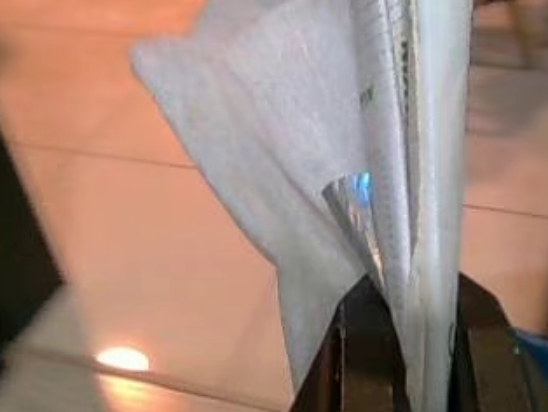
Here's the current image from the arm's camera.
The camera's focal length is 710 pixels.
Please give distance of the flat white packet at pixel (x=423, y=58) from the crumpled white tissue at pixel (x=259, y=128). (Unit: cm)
6.0 centimetres

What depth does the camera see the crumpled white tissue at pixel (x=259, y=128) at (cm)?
13.4 centimetres

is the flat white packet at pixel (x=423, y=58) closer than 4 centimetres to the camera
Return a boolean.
false

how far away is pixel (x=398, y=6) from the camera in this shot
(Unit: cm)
8.2 centimetres

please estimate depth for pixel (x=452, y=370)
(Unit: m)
0.077 metres

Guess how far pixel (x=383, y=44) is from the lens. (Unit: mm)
83 millimetres

